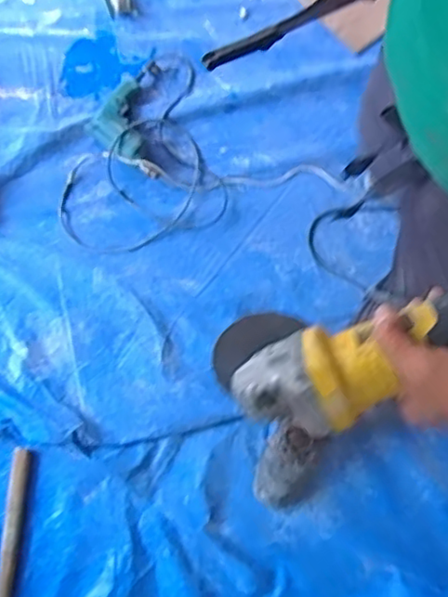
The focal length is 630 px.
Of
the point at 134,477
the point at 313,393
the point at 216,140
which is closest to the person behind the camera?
the point at 313,393

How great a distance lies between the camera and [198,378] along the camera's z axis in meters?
1.379

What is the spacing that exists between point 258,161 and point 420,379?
44.58 inches

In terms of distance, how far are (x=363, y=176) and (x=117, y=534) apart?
953 millimetres

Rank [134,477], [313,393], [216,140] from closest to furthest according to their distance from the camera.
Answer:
[313,393] < [134,477] < [216,140]

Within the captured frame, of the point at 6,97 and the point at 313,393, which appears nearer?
the point at 313,393

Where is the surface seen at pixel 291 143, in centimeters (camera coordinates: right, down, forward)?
(16.5, -38.0, 151.3)

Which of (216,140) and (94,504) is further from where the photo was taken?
(216,140)

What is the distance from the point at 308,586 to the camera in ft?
4.290

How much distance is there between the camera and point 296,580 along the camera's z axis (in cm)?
130.7

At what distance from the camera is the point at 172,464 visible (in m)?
1.360

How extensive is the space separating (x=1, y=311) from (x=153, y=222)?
394mm

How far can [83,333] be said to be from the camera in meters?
1.426

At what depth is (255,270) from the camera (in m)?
1.445

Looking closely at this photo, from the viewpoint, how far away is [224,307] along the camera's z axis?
142.6cm

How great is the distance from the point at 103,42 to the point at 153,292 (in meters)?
0.669

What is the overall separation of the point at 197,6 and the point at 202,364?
2.973 feet

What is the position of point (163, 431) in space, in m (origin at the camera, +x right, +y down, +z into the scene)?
(-0.127, 0.278, 1.362)

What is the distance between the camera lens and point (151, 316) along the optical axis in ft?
4.668

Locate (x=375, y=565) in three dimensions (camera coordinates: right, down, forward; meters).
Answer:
(0.310, 0.540, 1.313)

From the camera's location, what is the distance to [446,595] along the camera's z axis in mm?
1262

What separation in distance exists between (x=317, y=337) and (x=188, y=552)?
3.241ft

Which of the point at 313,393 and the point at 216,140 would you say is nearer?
the point at 313,393
